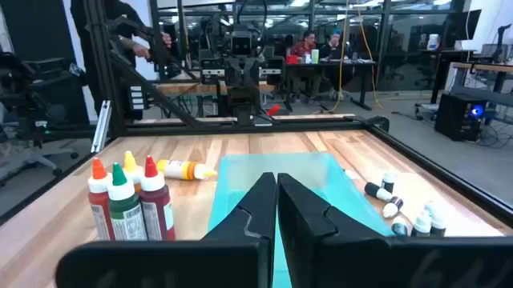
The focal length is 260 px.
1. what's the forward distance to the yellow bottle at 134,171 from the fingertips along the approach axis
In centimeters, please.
19.5 cm.
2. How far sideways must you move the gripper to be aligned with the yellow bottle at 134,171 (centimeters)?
Left 16.1 cm.
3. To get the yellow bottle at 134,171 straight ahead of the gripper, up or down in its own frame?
Down.
